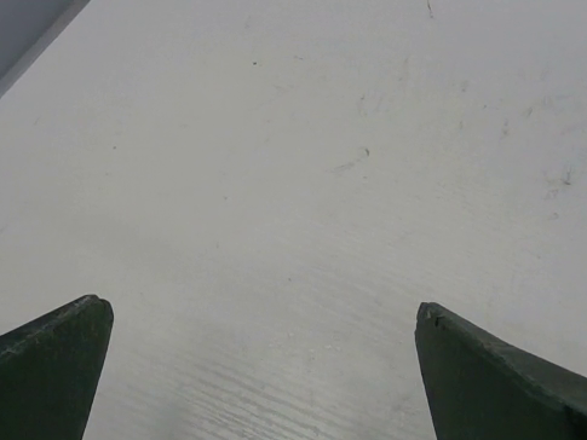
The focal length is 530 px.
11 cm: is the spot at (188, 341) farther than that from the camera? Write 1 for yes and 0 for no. 1
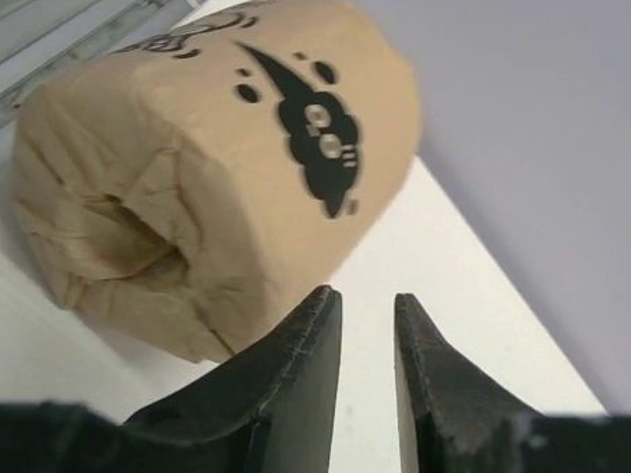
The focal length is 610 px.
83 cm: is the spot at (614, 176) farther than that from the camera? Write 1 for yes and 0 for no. 0
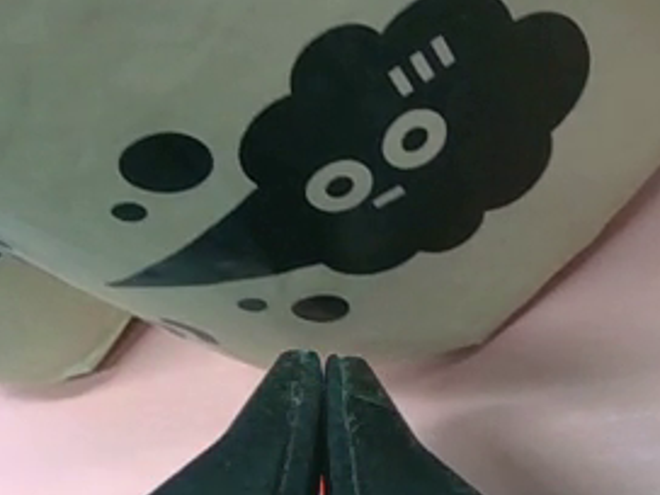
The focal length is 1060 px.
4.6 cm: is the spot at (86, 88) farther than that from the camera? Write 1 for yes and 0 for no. 1
